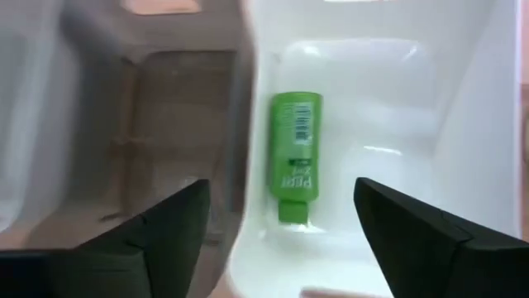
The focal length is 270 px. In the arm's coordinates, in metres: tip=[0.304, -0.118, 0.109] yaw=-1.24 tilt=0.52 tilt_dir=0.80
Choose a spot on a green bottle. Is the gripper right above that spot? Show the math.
Green bottle: at (295, 155)
Going straight down, the gripper lands at: (310, 185)
Offset right in the image ≈ -0.010 m
Offset up in the image ≈ 0.023 m
Image right, in the arm's axes = (cos(yaw), sin(yaw)) = (cos(-1.24), sin(-1.24)) = (0.325, -0.946)
Image up, in the arm's axes = (-sin(yaw), cos(yaw)) = (0.946, 0.325)
Move = offset right × image right + offset up × image up = -0.010 × (0.325, -0.946) + 0.023 × (0.946, 0.325) = (0.019, 0.017) m
Target = tip + move = (0.304, -0.118) + (0.019, 0.017) = (0.323, -0.101) m
Length of the move = √(0.019² + 0.017²) = 0.025 m
Lined up (within 0.02 m)? 0.025 ≥ 0.02, so no
